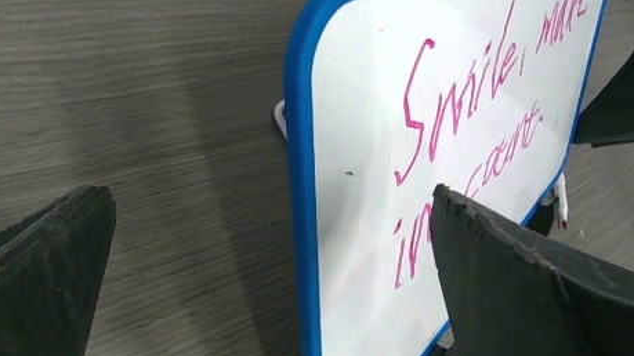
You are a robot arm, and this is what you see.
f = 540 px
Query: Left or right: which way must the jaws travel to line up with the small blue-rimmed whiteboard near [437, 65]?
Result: Right.
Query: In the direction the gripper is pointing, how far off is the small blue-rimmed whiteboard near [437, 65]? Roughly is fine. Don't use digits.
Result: Six centimetres.
